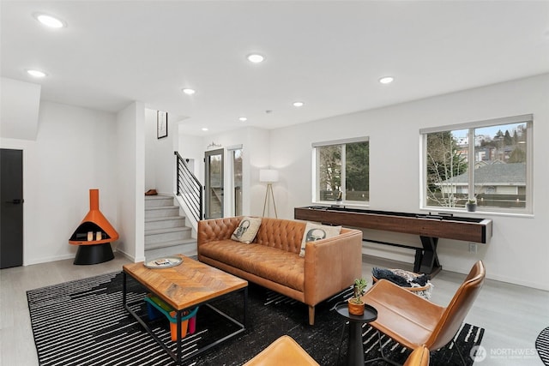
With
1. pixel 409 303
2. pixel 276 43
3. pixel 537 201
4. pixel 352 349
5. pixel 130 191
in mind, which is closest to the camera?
pixel 352 349

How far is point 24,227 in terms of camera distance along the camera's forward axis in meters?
4.24

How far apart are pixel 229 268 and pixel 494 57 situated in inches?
146

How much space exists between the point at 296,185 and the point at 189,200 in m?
2.38

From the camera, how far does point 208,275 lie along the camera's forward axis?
2.56 meters

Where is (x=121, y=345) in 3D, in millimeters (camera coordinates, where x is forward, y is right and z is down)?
(2184, -1217, 1296)

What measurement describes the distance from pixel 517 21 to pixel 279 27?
1876 mm

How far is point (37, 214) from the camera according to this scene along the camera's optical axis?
4359mm

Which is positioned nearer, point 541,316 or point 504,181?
point 541,316

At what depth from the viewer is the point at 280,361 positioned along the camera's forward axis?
1.23 meters

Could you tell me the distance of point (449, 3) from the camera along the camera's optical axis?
6.41 ft

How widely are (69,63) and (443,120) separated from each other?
477 cm

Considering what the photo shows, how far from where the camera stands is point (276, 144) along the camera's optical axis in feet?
21.1

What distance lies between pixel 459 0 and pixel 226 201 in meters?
5.95

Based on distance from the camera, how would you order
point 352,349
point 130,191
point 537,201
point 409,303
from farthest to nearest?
point 130,191
point 537,201
point 409,303
point 352,349

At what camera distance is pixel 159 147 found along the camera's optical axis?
647 centimetres

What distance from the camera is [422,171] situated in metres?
4.27

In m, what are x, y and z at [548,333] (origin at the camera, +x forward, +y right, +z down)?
(2.34, 2.34, 1.28)

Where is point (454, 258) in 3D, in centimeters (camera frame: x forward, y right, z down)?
(389, 254, 107)

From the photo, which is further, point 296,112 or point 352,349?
point 296,112

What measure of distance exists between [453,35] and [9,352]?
4.38 m

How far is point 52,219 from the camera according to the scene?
449 centimetres

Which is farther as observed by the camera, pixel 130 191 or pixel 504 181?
pixel 130 191
